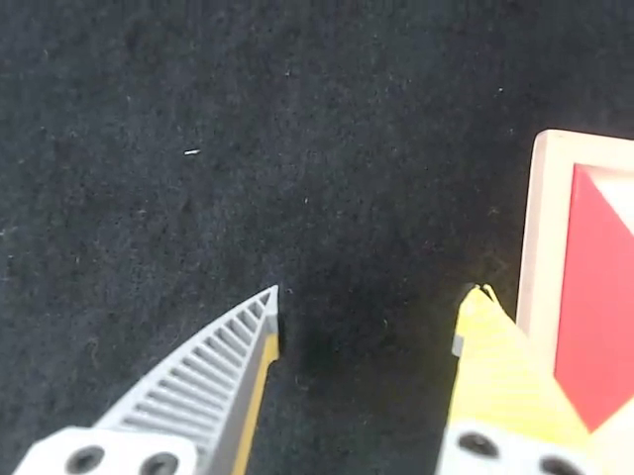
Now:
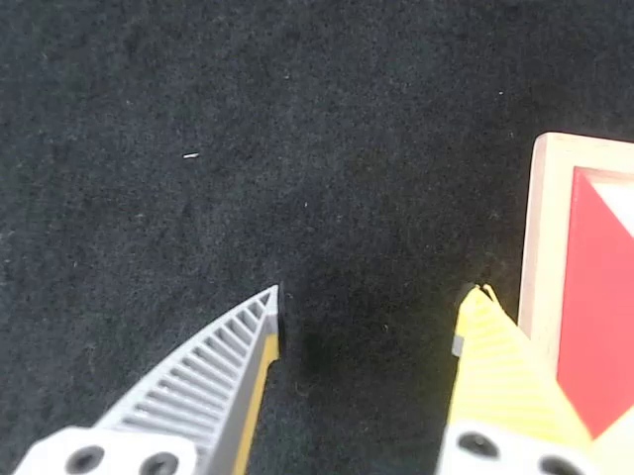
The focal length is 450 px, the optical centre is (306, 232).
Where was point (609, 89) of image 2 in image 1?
[609, 86]
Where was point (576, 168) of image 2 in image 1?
[575, 165]
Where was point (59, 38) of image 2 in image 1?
[60, 34]
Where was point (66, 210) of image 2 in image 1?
[68, 206]
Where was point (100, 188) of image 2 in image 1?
[102, 184]
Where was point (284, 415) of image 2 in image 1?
[285, 408]
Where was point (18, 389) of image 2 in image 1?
[22, 383]
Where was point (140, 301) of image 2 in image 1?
[141, 296]
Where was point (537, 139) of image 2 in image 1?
[537, 136]
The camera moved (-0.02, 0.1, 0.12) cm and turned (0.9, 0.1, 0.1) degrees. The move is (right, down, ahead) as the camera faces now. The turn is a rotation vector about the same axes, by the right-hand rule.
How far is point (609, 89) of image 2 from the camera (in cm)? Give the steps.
Match in image 1: (609, 86)
Lens distortion: small
Without the rotation = (609, 86) rotated by (-0.9, -0.1, -0.1) degrees = (606, 93)
Disparity in y = 93 - 89 = 4 px, too small to triangulate
Depth by eye ≈ 15.5 cm
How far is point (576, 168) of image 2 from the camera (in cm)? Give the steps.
Match in image 1: (575, 165)
Lens distortion: small
Without the rotation = (575, 165) rotated by (-0.9, -0.1, -0.1) degrees = (573, 172)
Disparity in y = 172 - 168 = 4 px, too small to triangulate
Depth by eye ≈ 14.6 cm
